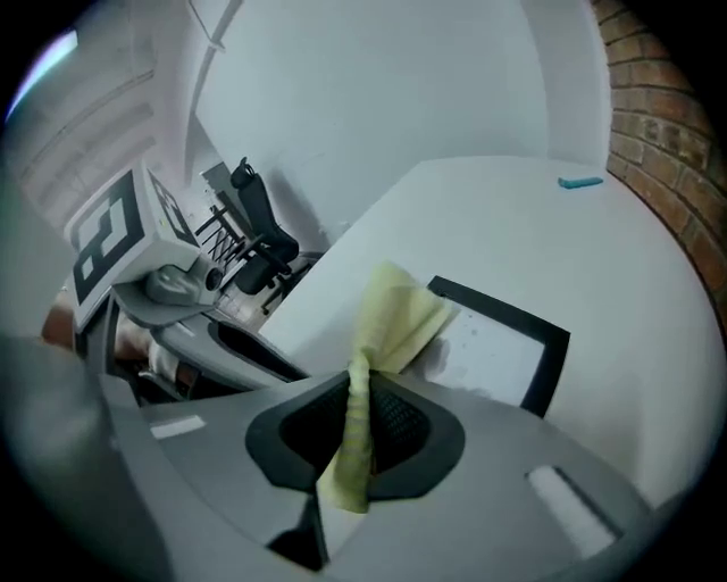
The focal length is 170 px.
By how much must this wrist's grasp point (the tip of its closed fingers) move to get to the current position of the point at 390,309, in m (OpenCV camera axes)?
(0.028, -0.037, 0.016)

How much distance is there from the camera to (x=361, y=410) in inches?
3.47

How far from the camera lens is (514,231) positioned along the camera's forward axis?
0.152 m

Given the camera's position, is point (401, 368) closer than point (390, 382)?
No

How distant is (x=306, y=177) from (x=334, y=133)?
413 millimetres

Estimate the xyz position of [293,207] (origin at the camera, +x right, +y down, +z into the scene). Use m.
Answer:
(-0.586, -0.705, 1.359)

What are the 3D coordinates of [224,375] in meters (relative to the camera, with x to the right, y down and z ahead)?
(-0.061, 0.039, 0.060)

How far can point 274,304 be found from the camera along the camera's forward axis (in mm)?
1563

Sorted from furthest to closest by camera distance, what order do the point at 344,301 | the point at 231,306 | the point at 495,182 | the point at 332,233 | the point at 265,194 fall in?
1. the point at 231,306
2. the point at 332,233
3. the point at 265,194
4. the point at 495,182
5. the point at 344,301

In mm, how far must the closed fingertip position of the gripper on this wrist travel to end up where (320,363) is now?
49

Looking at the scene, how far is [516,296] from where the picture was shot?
11.1cm

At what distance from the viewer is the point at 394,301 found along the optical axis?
127 mm

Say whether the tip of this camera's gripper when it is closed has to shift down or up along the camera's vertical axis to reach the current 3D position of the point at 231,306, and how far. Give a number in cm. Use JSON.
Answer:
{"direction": "down", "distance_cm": 19.9}

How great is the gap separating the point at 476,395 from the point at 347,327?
4.58 inches

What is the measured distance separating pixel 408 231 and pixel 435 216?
0.050m

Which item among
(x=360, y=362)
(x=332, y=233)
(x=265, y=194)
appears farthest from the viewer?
(x=332, y=233)

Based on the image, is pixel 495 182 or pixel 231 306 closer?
pixel 495 182

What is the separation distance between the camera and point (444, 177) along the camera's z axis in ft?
1.040

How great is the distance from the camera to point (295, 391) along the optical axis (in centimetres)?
7.4

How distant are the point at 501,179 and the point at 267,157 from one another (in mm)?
1504

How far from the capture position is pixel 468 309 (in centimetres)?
11.5

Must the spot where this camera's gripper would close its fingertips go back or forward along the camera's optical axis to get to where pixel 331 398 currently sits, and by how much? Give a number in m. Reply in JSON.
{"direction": "back", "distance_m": 0.028}

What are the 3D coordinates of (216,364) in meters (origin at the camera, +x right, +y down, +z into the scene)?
(-0.066, 0.035, 0.061)

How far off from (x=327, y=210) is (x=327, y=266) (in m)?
1.108

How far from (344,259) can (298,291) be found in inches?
3.11

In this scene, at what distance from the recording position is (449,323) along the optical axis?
0.378 ft

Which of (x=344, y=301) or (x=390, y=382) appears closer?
(x=390, y=382)
